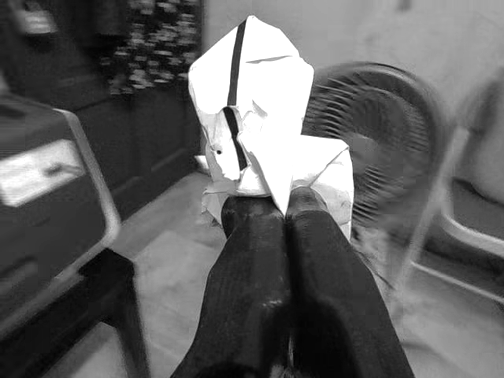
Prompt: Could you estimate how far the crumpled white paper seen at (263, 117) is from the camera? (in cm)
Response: Maybe 8.7 cm.

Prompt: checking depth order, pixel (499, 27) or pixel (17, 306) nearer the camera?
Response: Pixel (17, 306) is closer to the camera.

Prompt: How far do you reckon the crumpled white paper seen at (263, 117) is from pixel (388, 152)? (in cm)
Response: Roughly 44.5 cm.

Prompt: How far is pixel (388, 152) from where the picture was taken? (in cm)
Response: It's roughly 48.0 cm from the lens.

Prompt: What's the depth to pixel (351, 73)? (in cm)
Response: Roughly 46.1 cm.

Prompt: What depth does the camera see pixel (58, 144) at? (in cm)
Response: Roughly 41.0 cm from the viewpoint.

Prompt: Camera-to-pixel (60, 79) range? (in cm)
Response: It's 84.7 cm away.

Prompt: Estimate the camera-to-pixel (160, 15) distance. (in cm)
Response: Close to 100.9 cm.

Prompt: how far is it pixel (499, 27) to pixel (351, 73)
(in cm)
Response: Just about 77.2 cm.

